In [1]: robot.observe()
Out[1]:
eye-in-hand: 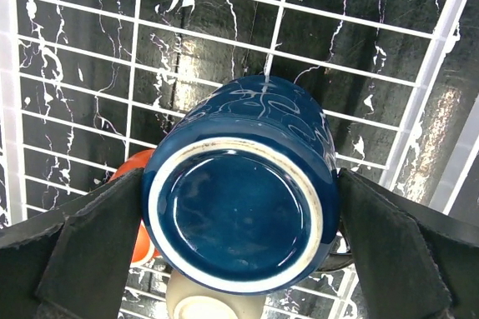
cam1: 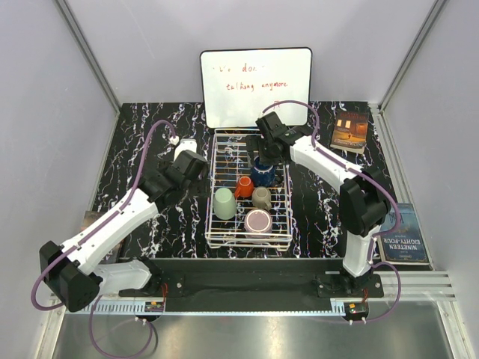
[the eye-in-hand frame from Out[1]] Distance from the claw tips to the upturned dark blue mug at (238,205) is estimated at 2.6 cm.
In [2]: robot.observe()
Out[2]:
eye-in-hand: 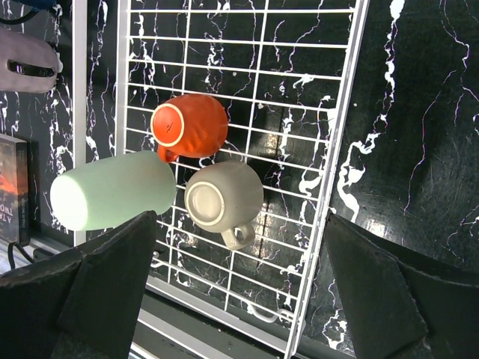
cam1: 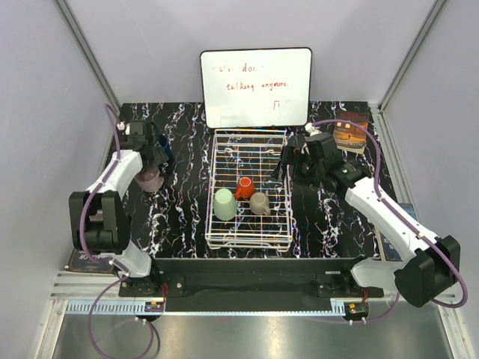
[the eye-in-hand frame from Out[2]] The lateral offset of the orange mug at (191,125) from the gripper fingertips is 4.3 cm left.
